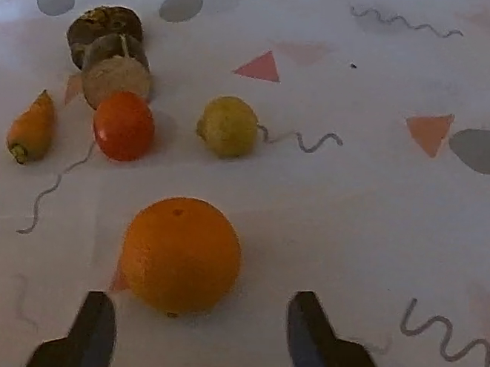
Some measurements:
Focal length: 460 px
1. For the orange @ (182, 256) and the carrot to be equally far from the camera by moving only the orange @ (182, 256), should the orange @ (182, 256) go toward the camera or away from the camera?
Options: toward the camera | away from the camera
away from the camera
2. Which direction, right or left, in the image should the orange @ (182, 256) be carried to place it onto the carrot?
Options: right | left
left
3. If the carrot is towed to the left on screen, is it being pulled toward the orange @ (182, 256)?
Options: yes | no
no
